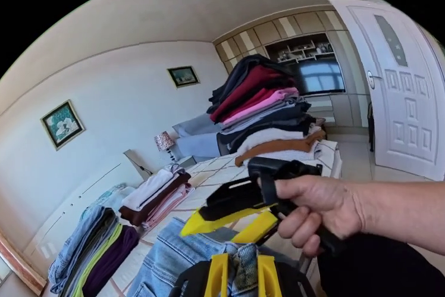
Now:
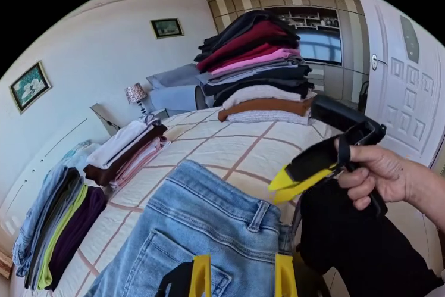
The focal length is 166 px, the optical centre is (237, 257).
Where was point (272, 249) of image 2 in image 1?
hidden
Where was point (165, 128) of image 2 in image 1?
[189, 176]
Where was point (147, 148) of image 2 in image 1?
[174, 194]
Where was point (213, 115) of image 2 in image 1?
[231, 161]
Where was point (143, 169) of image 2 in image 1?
[171, 212]
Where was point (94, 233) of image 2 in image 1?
[127, 265]
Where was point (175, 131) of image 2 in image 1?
[199, 178]
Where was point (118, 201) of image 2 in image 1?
[149, 240]
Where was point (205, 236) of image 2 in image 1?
hidden
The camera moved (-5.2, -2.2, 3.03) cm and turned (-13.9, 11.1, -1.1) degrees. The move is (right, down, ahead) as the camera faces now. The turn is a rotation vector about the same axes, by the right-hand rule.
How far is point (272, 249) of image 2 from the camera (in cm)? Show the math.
In image 1: hidden, so can't triangulate
Depth ≈ 24.1 cm
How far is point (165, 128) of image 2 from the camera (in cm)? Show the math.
In image 1: (189, 176)
Lens distortion: too large to triangulate
Depth ≈ 57.6 cm
